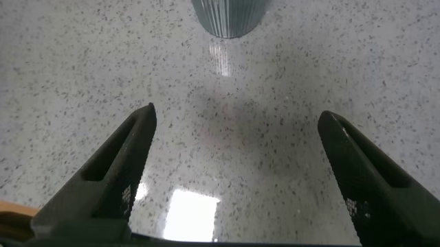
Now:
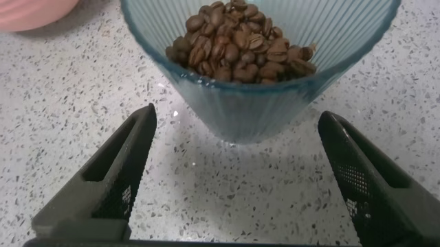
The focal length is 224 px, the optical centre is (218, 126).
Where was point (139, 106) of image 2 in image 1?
[154, 14]
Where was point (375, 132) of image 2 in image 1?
[317, 28]
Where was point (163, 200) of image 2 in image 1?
[176, 76]
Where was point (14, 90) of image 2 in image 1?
[58, 6]
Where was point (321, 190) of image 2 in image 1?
[279, 66]
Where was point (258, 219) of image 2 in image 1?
[237, 85]
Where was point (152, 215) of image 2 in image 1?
[169, 85]
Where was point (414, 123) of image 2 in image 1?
[344, 22]
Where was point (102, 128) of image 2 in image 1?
[129, 31]
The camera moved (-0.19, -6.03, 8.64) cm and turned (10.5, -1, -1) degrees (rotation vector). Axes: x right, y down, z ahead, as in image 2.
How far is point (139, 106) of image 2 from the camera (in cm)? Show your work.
In image 1: (154, 14)
Lens distortion: small
Corrected for the turn = (154, 14) rotated by (-10.5, 1, 1) degrees = (164, 61)
Parallax in y = 61 - 106 = -45 px
Pixels from centre = 61 - 126 = -65 px
Depth = (focal length × move down - pixels from centre × move ahead) / parallax = (224 × (-6.03) - (-65) × 8.64) / (-45) = (-1350.72 - (-561.6)) / (-45) = -789.12 / (-45) = 17.5 cm
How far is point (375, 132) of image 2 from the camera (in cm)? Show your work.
In image 1: (317, 28)
Lens distortion: small
Corrected for the turn = (317, 28) rotated by (-10.5, 1, 1) degrees = (317, 75)
Parallax in x = 317 - 375 = -58 px
Pixels from centre = 317 - 218 = 99 px
Depth = (focal length × move right - pixels from centre × move ahead) / parallax = (224 × (-0.19) - 99 × 8.64) / (-58) = (-42.56 - 855.36) / (-58) = -897.92 / (-58) = 15.5 cm
